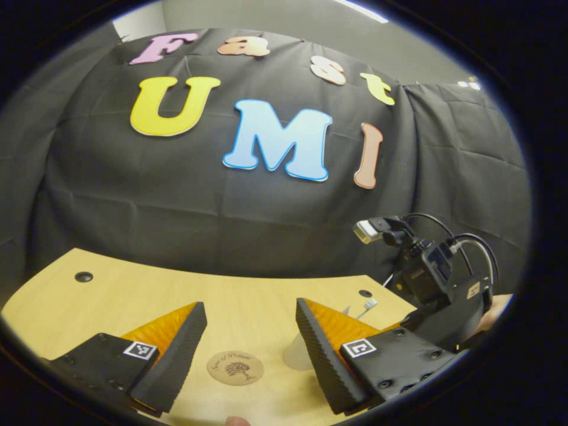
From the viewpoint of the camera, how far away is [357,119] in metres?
0.82

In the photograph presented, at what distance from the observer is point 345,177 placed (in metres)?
0.82

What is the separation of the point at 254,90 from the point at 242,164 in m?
0.41

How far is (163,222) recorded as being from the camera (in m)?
0.62

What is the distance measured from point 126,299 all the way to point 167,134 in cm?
67.1

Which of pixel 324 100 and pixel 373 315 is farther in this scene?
pixel 324 100

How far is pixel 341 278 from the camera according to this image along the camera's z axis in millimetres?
772

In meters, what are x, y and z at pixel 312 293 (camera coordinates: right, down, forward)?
(0.110, 0.314, 0.606)

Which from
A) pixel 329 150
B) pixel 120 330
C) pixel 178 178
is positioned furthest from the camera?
pixel 329 150

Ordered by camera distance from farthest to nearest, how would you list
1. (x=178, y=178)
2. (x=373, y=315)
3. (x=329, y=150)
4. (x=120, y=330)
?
1. (x=329, y=150)
2. (x=178, y=178)
3. (x=373, y=315)
4. (x=120, y=330)

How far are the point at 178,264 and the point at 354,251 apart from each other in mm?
817

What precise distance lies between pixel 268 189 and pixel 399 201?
75.6 cm

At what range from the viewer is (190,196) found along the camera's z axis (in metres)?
0.65

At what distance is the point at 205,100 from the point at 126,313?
0.87 m

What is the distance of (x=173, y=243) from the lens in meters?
0.64

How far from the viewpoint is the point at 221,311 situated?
40.3 centimetres

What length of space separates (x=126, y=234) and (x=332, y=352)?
0.82 meters

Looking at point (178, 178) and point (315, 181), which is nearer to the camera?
point (178, 178)

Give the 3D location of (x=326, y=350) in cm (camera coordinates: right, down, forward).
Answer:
(2.5, 7.5, 6.8)

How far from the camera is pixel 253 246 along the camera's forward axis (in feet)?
2.47

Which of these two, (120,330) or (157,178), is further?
(157,178)

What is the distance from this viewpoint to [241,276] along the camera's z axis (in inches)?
29.69

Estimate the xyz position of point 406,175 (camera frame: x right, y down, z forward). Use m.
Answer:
(0.750, -0.255, 0.947)
